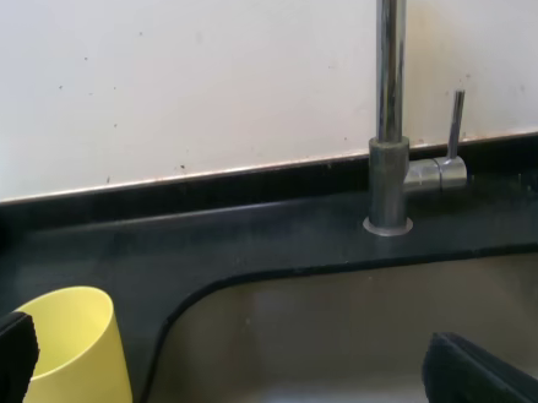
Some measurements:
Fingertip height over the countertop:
163 millimetres
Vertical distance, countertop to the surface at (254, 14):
212 millimetres
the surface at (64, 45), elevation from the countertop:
215 millimetres
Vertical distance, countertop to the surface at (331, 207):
0 millimetres
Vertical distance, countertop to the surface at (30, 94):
170 millimetres
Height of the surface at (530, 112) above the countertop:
66 millimetres
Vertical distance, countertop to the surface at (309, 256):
0 millimetres
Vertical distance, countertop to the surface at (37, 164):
85 millimetres
